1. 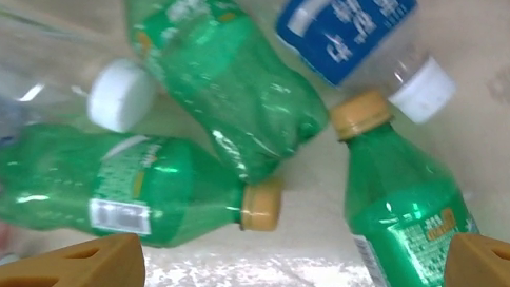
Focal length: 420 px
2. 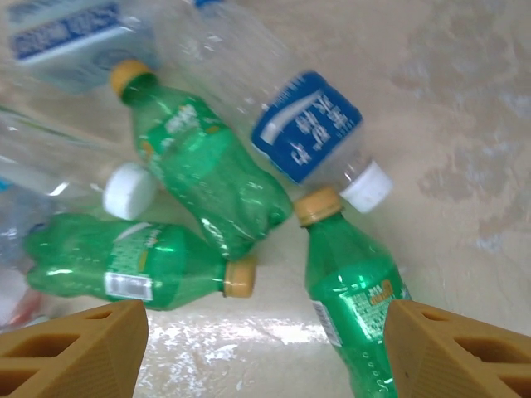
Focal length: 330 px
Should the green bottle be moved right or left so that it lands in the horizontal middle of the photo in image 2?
right
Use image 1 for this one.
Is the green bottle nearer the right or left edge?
left
